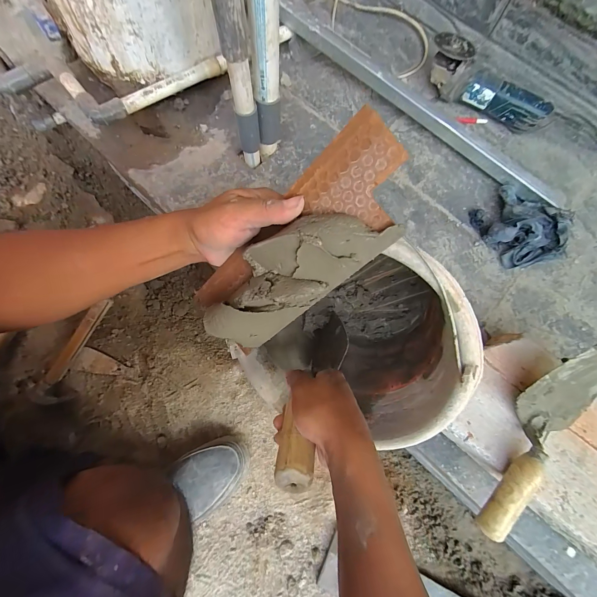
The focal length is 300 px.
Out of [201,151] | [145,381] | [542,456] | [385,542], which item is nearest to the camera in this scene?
[385,542]

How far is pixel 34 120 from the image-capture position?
722 millimetres

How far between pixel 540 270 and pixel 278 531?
71.0 cm

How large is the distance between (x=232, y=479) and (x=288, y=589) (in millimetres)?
209

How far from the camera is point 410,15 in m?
0.775

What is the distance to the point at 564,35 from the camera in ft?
2.230

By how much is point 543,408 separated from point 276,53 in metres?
0.649

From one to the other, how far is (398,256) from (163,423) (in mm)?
531

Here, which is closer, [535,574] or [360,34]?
[535,574]

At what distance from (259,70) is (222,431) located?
24.62 inches

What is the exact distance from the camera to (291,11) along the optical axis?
2.062 ft

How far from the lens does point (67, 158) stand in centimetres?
72.6

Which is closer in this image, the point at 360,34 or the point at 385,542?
the point at 385,542

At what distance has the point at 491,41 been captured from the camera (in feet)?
2.534

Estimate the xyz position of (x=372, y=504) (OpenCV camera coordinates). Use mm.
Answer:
(52, 146, 209)

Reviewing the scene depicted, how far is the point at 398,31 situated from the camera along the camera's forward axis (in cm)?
75.0

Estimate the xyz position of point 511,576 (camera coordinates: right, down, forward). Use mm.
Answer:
(399, 520, 552)

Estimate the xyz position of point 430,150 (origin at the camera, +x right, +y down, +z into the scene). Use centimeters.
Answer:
(29.6, -33.3, 66.3)

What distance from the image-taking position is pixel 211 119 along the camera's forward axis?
660mm

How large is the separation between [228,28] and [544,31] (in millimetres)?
794

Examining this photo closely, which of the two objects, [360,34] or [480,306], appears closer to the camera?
[480,306]

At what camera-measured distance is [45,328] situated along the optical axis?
58.3 centimetres

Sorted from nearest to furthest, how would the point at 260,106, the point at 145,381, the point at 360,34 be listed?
the point at 260,106
the point at 145,381
the point at 360,34
